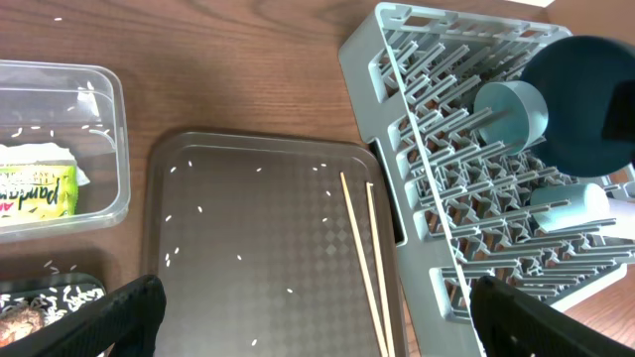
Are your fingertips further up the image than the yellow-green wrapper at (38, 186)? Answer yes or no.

no

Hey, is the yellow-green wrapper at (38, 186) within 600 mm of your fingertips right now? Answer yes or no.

yes

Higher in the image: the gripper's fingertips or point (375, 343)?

the gripper's fingertips

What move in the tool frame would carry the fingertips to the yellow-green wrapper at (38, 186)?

left by 247 mm, then down by 57 mm, then forward by 176 mm

